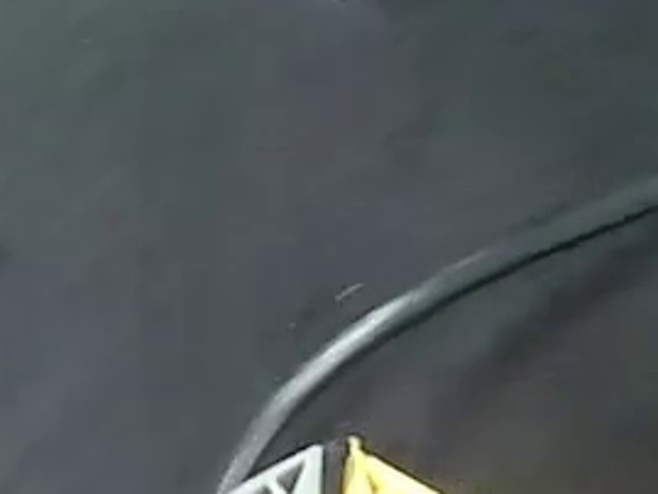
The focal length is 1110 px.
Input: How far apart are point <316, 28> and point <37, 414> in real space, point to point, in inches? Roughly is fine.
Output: ~3in
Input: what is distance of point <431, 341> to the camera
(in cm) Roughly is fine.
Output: ~15cm
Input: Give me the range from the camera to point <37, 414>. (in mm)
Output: ~176mm
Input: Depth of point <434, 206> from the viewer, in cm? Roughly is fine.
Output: ~16cm
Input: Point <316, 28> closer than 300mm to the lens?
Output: yes
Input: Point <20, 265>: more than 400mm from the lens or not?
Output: no
